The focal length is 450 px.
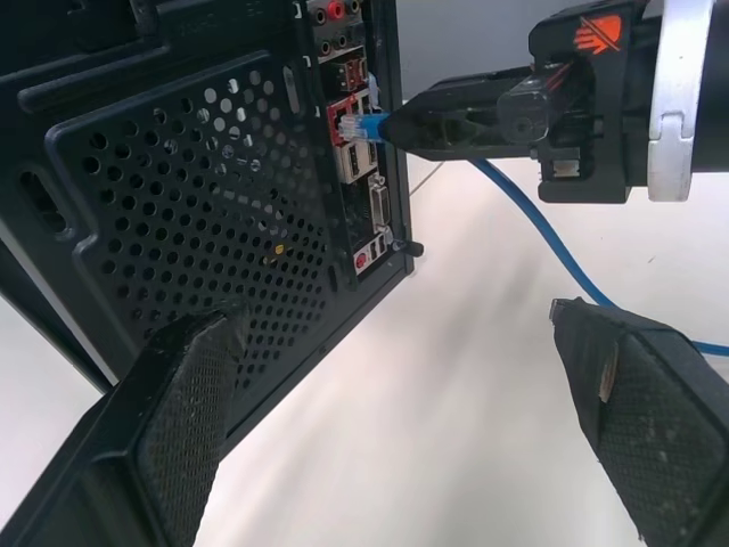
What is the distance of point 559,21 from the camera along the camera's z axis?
129 mm

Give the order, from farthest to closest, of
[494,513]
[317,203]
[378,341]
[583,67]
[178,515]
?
[378,341], [317,203], [494,513], [583,67], [178,515]

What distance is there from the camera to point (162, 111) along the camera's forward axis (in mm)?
148

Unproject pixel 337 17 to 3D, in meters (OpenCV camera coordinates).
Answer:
(-0.013, -0.114, 0.195)

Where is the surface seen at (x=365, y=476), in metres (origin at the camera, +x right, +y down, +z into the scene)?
(-0.001, 0.093, 0.209)

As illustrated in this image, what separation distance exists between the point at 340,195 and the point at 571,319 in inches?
6.09

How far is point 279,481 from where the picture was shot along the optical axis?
0.698 feet

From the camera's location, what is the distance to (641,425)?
2.73 inches

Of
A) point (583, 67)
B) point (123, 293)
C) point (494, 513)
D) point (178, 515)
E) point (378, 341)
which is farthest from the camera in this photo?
point (378, 341)

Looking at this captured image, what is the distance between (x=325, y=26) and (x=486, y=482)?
0.690ft

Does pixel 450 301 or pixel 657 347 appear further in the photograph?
pixel 450 301

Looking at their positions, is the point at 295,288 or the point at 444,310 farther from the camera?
the point at 444,310

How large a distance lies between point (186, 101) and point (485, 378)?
0.628 ft

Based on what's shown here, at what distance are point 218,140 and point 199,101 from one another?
15 mm

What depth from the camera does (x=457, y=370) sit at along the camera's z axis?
0.815ft

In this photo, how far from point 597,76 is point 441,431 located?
165 millimetres

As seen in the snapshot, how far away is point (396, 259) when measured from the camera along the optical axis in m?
0.30

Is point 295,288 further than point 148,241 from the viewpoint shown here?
Yes

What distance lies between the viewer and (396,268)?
30.3 centimetres

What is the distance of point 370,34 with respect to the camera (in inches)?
8.46

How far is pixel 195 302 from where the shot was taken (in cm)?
18.1

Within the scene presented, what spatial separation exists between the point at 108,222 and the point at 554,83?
14.0cm

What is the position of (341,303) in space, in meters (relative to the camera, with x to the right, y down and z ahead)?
(-0.015, 0.016, 0.265)
